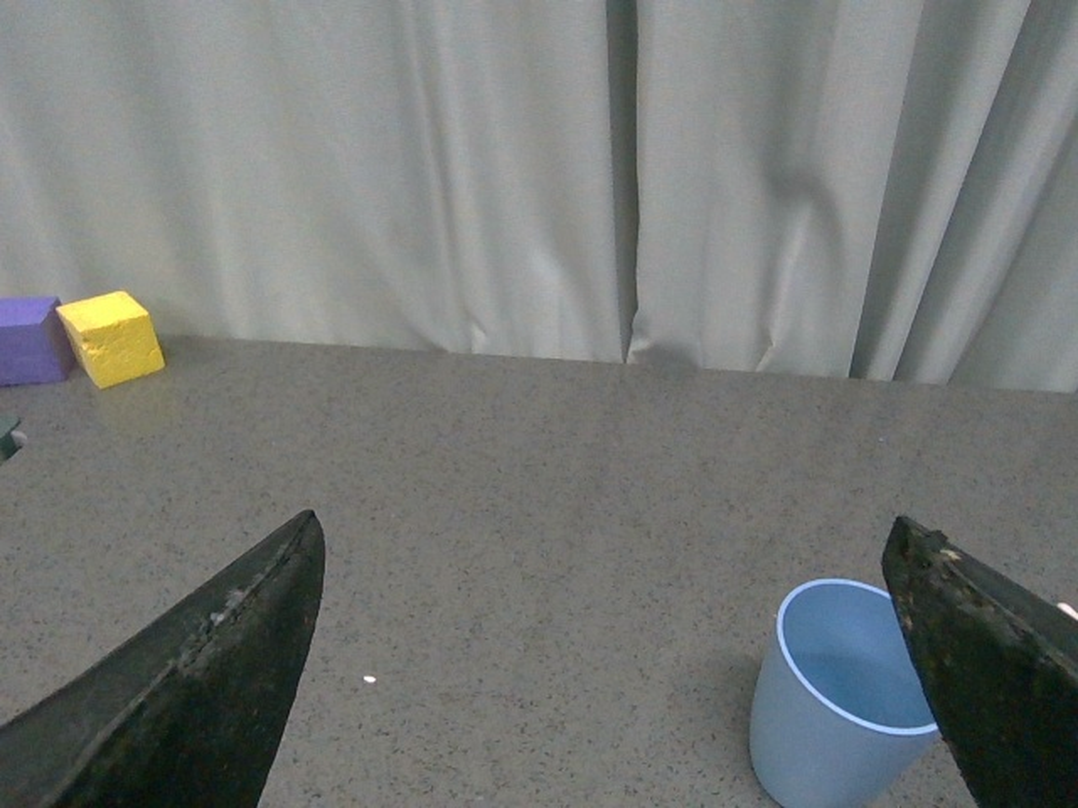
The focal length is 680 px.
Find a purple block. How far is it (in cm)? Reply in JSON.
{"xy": [29, 342], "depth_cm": 58.6}
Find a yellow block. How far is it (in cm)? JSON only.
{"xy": [112, 339], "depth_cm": 59.5}
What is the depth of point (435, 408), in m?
0.614
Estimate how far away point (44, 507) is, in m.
0.475
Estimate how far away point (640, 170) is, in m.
0.578
